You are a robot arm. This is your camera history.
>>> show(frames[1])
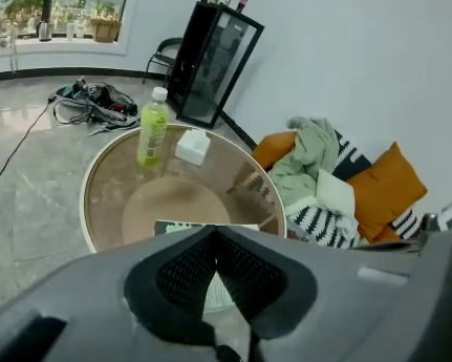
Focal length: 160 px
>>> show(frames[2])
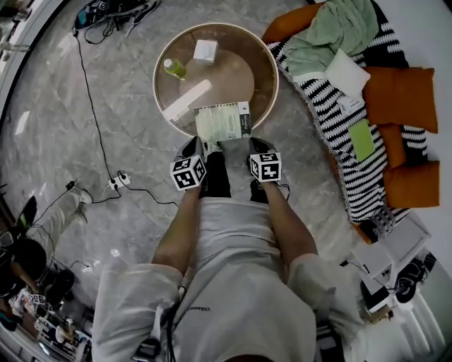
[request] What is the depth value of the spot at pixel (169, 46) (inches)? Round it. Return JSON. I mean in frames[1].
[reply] {"value_in": 56}
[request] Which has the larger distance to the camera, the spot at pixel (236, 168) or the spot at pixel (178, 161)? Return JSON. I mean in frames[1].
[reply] {"value": "spot at pixel (236, 168)"}
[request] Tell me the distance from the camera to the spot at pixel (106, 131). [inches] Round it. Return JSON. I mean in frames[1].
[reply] {"value_in": 36}
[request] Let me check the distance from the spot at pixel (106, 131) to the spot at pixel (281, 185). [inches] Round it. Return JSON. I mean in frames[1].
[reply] {"value_in": 46}
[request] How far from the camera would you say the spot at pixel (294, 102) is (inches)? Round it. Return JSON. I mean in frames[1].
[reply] {"value_in": 45}
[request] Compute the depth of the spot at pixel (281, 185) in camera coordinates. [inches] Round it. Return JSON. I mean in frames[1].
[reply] {"value_in": 28}
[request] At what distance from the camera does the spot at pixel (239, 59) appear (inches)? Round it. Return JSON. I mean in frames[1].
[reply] {"value_in": 42}
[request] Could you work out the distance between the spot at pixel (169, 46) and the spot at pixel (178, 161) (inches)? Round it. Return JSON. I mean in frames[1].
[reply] {"value_in": 76}
